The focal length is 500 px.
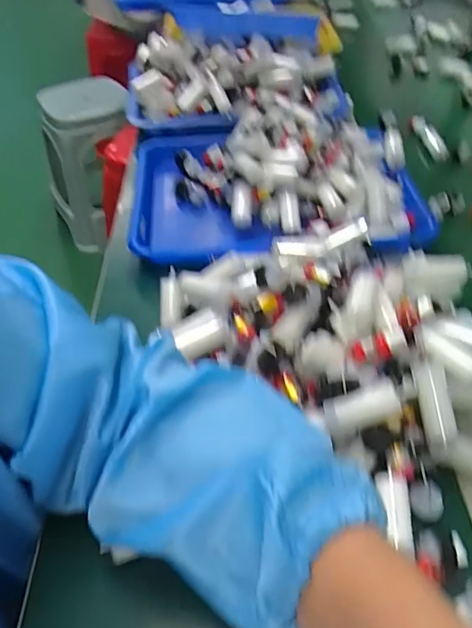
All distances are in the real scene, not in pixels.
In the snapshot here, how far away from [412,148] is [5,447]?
0.70 metres

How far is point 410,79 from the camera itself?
0.96 meters

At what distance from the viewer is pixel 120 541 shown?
0.919ft

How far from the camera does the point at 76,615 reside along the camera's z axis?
320 millimetres

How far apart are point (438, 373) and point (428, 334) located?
2.8 cm

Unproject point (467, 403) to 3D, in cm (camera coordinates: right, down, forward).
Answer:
(16.4, 6.3, 35.4)

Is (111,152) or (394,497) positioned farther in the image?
(111,152)

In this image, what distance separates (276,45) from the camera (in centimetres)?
79.1

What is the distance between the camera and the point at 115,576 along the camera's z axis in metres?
0.33

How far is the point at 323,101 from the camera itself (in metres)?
0.77

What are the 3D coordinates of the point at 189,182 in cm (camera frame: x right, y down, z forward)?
(-5.8, -16.7, 63.3)

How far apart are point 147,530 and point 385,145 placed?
0.55 metres

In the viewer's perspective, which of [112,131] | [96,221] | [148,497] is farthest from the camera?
[96,221]

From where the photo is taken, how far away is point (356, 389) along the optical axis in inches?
13.01

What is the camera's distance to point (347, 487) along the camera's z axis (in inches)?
9.41

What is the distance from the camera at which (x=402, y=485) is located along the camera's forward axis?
32.5 centimetres

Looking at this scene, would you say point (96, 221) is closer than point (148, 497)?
No

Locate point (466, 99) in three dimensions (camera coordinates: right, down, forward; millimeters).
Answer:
(390, -363, 845)

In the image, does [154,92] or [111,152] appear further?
[111,152]

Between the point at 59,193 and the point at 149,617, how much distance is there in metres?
1.87

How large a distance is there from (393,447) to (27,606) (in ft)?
0.84

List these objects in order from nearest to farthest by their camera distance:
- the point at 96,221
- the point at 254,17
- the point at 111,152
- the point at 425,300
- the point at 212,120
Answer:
the point at 425,300
the point at 212,120
the point at 254,17
the point at 111,152
the point at 96,221

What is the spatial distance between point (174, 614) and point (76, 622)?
0.06 meters
